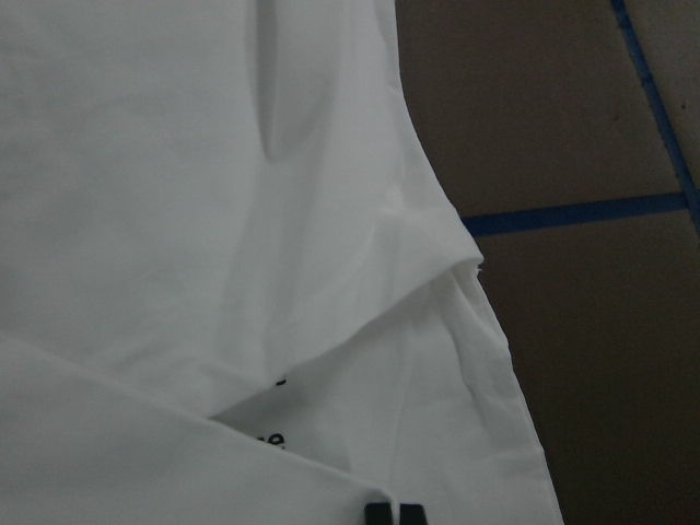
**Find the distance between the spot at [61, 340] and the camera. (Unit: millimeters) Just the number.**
165

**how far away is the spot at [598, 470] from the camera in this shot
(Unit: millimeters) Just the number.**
213

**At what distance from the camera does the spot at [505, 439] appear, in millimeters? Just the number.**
203

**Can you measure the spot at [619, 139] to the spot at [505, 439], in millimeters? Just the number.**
175

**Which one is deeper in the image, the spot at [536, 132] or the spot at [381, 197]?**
spot at [536, 132]

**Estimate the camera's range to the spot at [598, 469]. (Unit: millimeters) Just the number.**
214

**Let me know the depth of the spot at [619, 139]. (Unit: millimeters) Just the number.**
273

